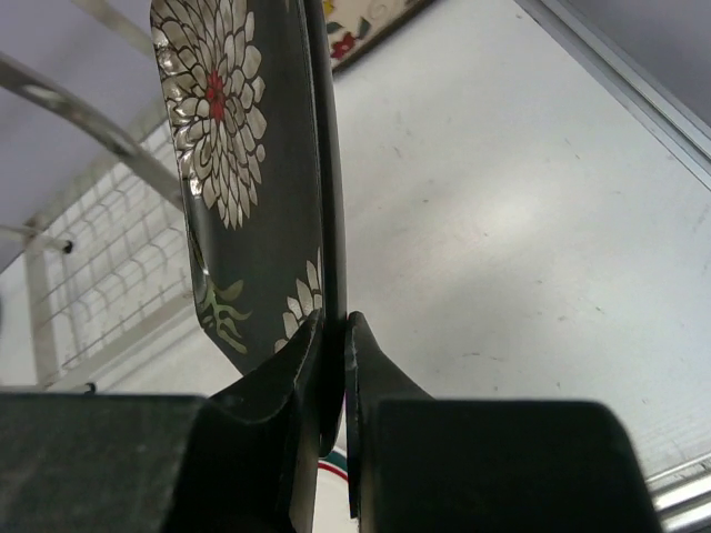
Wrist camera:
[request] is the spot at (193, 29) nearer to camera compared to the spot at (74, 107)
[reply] Yep.
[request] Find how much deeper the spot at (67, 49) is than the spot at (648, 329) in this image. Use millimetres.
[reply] 231 millimetres.
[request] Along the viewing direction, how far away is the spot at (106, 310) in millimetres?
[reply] 655 millimetres.
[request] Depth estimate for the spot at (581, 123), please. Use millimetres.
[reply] 398 millimetres.
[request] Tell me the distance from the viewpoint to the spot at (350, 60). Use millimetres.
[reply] 532 millimetres.
